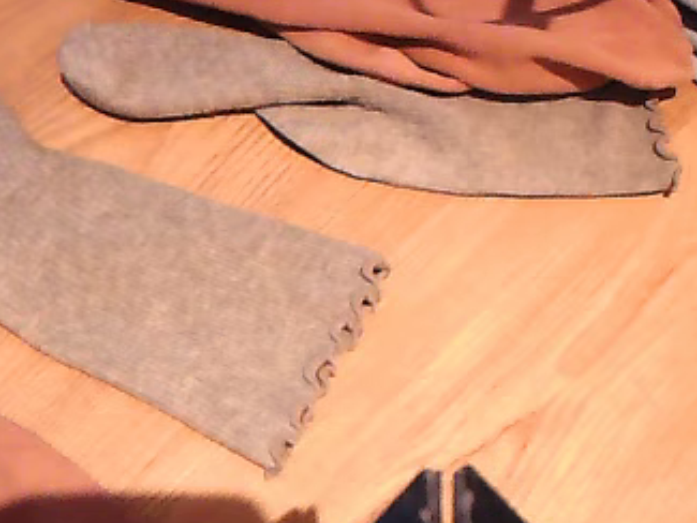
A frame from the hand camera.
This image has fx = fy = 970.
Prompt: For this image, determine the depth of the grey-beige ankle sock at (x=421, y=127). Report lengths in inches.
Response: 15.0

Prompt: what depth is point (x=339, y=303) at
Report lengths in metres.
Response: 0.340

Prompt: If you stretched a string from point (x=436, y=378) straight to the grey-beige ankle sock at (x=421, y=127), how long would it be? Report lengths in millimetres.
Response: 103

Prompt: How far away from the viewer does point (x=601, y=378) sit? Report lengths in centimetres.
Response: 34.0

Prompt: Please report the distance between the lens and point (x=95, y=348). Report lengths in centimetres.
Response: 32.7

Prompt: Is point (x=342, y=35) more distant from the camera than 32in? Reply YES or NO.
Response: NO.

